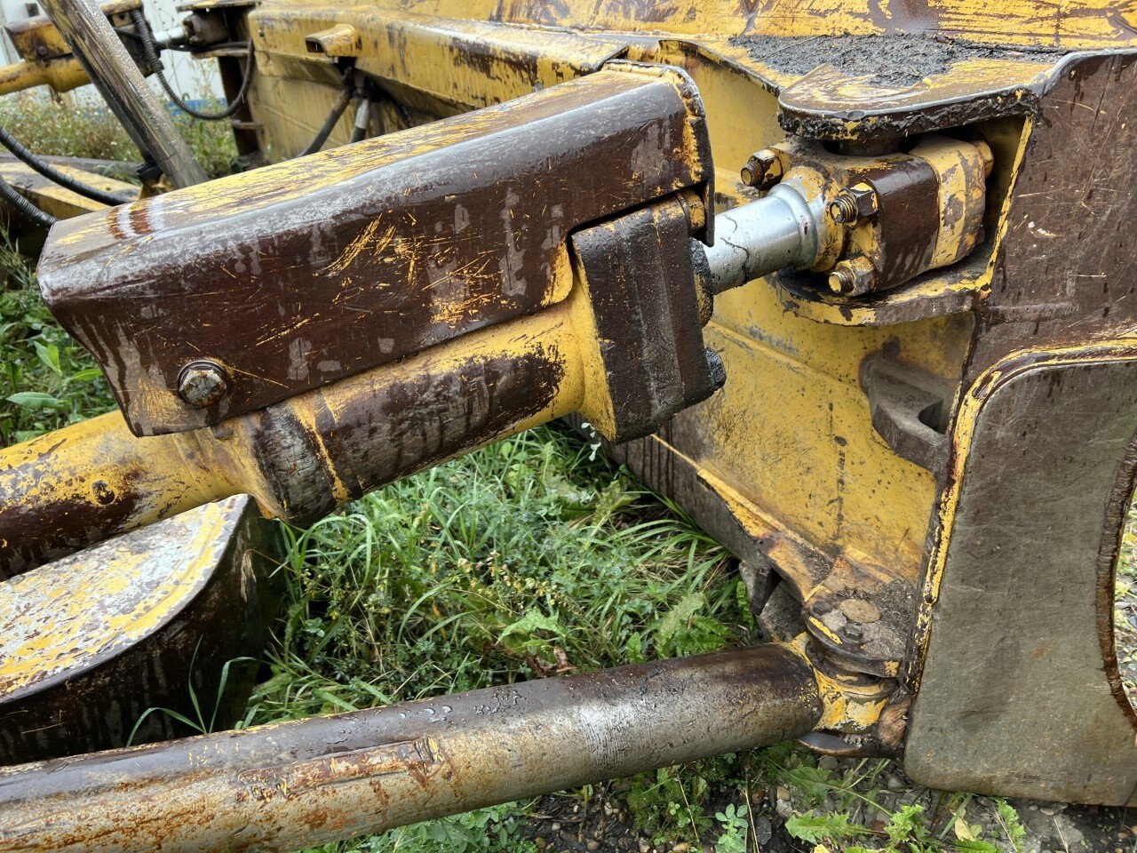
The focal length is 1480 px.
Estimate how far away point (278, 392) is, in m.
1.301
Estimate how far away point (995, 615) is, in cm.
159.8
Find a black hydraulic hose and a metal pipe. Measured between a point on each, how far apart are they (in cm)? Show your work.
Black hydraulic hose: at (170, 89), depth ≈ 333.6 cm
Metal pipe: at (763, 239), depth ≈ 145.6 cm
Difference in the image plane ≈ 123.0 cm
Depth difference = 333.6 - 145.6 = 188.0 cm
Total distance = √(difference in the image plane² + depth difference²) = √(123.0² + 188.0²) = 224.7 cm
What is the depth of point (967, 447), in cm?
150.0
